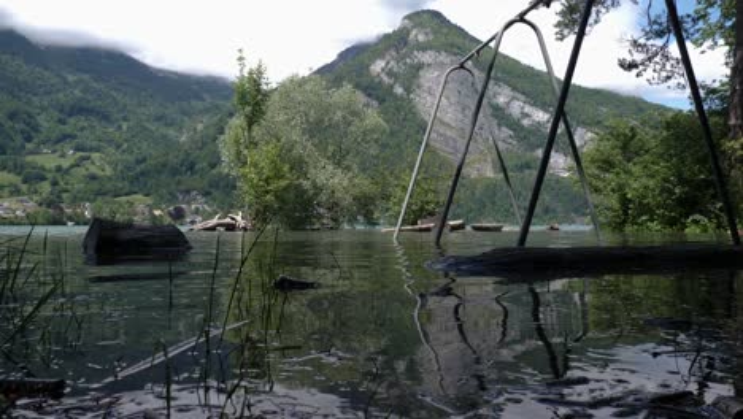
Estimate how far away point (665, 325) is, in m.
4.770
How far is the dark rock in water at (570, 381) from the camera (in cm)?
300.8
